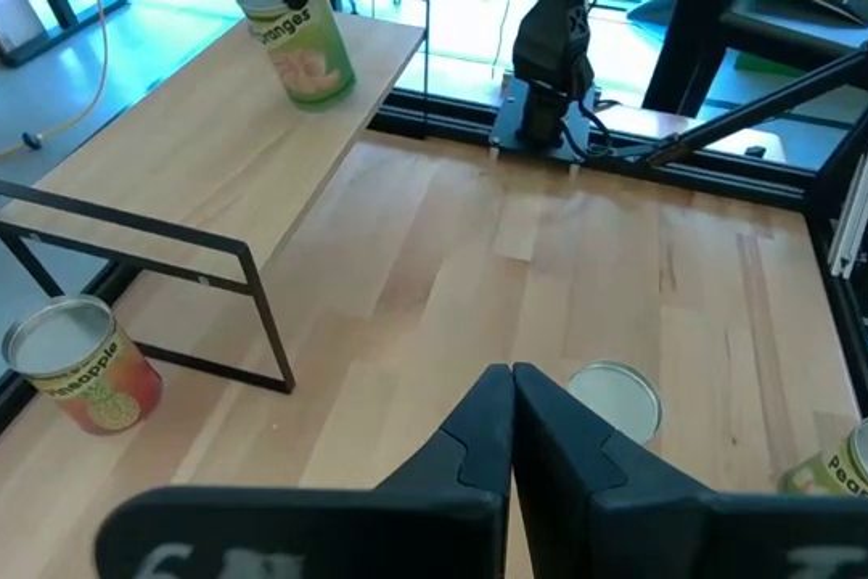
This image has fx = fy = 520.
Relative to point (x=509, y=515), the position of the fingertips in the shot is higher.
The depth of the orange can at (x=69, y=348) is 0.357 m.
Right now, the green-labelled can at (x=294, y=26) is 0.400 m from the gripper tips.
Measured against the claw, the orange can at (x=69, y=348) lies left.
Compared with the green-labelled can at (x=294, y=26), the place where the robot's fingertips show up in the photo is lower.
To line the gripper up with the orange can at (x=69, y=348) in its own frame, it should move 0.280 m left and 0.102 m down.
